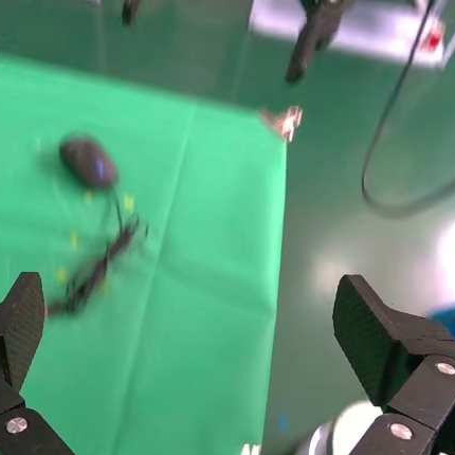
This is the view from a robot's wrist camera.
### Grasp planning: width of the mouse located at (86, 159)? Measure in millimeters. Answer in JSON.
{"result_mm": 53}

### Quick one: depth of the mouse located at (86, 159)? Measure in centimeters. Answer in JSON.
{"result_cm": 62.3}

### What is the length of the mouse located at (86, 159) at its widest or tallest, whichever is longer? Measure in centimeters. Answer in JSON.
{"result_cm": 9.3}

